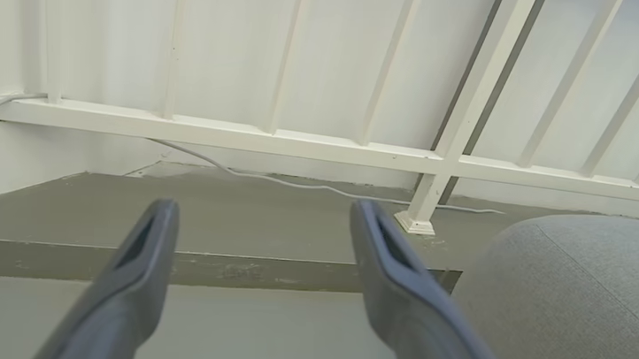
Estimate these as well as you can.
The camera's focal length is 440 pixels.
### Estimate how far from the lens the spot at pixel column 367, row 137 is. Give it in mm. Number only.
884

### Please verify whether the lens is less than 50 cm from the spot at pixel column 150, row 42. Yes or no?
No.

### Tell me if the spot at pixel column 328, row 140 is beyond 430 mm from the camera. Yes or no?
Yes.

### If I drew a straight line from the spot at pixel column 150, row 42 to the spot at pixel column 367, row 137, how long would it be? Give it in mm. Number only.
485

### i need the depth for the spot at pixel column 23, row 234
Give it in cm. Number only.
63.9

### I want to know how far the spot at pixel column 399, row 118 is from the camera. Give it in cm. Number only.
120.1

